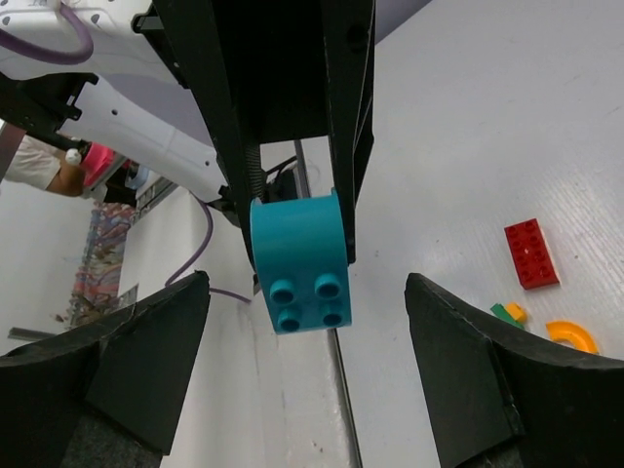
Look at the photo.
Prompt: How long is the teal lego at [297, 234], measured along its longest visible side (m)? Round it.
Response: 0.05 m

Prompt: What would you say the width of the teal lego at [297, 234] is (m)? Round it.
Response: 0.03 m

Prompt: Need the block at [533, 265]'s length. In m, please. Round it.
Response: 0.06 m

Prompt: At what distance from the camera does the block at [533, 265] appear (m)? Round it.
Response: 0.36 m

